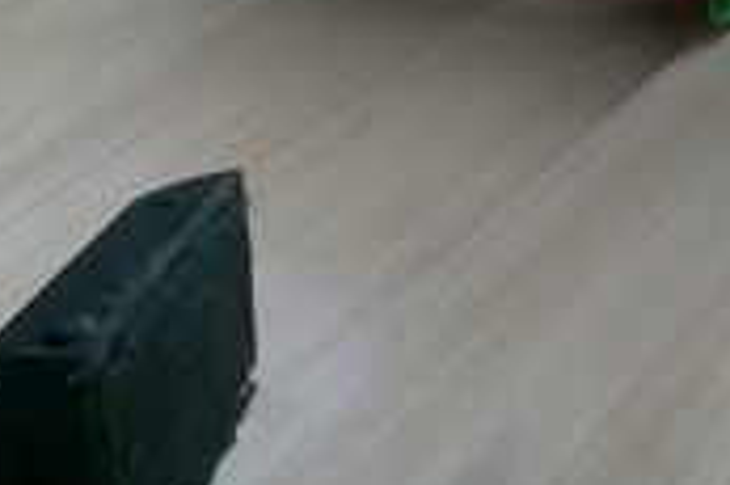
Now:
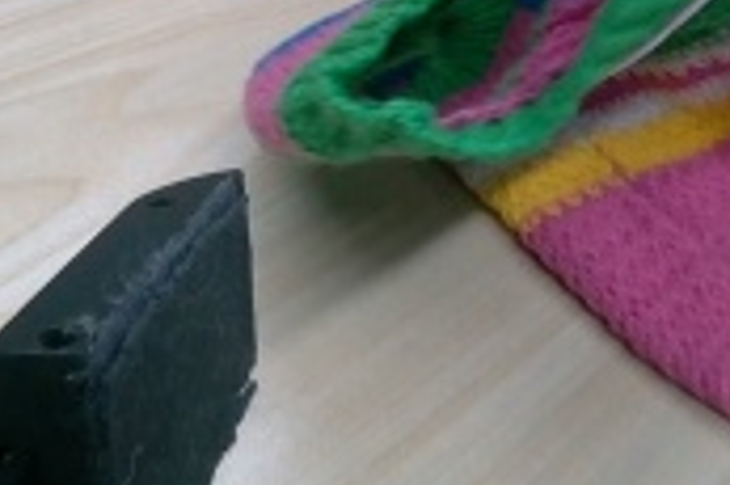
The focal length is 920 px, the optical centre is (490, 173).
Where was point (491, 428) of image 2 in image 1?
[404, 329]
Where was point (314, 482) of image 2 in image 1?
hidden
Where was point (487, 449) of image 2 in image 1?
[400, 350]
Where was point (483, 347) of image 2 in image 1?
[397, 249]
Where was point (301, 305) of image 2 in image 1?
hidden
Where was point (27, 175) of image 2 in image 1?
out of view
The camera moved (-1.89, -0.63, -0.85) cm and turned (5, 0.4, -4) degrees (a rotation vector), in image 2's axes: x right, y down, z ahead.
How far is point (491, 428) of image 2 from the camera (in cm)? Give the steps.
In image 1: (404, 329)
Lens distortion: small
Without the rotation = (404, 329) rotated by (-5, -0.4, 4) degrees = (382, 406)
Shift in x = 382 - 491 = -109 px
Pixels from centre = 382 - 490 = -108 px
Depth = (focal length · move right - pixels from centre · move ahead) / shift = (920 · (-1.89) - (-108) · (-0.85)) / (-109) = (-1738.8 - 91.8) / (-109) = -1830.6 / (-109) = 16.8 cm
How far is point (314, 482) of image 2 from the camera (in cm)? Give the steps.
In image 1: hidden, so can't triangulate
Depth ≈ 15.4 cm
